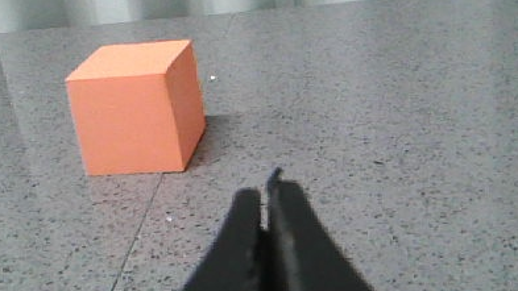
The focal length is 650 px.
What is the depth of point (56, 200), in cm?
36.6
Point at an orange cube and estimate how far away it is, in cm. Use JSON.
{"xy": [136, 96], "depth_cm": 36.8}
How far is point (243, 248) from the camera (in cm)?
9.0
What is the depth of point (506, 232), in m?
0.292
